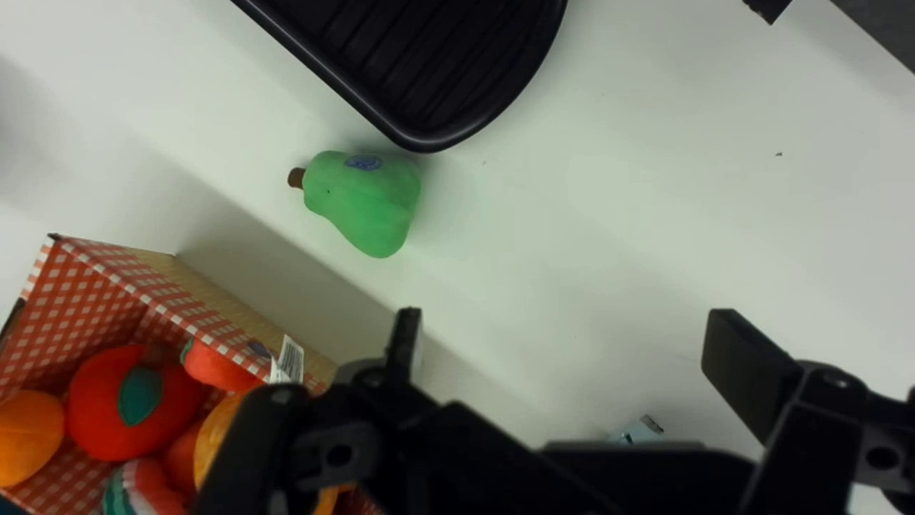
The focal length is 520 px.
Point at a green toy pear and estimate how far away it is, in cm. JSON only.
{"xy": [364, 199], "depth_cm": 32.9}
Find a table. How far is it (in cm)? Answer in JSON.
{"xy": [643, 236], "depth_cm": 37.6}
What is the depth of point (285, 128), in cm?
38.5
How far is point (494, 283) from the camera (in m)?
0.393
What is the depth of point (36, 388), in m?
0.365
